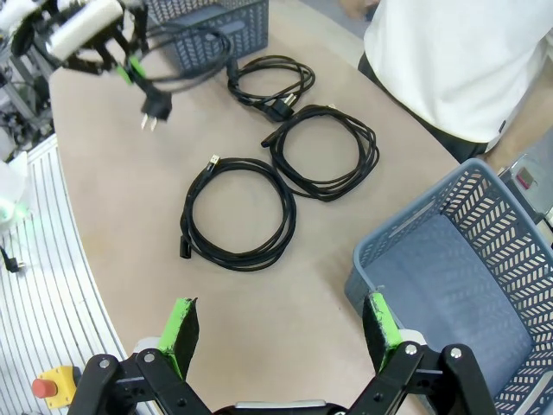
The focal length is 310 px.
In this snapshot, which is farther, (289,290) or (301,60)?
(301,60)

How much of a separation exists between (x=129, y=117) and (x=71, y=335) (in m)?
0.450

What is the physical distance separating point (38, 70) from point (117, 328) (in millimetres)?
2102

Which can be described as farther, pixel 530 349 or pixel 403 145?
pixel 403 145

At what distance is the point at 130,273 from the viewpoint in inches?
16.24

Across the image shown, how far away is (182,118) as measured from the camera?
1.745ft

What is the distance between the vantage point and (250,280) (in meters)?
0.406

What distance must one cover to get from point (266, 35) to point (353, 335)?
1.933 ft

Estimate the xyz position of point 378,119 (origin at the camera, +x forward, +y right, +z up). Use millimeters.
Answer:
(519, 181, 167)

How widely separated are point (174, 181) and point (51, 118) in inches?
74.94

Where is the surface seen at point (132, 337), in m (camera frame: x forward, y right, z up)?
(0.372, -0.197, -0.168)

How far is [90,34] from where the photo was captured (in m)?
0.218

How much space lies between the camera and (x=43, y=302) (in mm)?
527

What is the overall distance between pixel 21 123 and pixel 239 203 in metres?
2.209

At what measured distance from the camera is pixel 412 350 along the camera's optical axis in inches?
3.50

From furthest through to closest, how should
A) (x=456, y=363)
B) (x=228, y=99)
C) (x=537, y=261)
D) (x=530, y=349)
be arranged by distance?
(x=228, y=99) → (x=530, y=349) → (x=537, y=261) → (x=456, y=363)

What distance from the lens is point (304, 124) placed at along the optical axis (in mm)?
516

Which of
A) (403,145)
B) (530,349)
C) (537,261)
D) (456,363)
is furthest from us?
(403,145)

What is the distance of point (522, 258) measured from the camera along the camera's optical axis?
319 millimetres

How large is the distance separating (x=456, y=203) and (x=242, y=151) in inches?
13.33

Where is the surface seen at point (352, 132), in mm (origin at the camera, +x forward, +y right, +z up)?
(506, 126, 137)

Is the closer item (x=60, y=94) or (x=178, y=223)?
(x=178, y=223)

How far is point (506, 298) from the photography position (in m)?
0.369
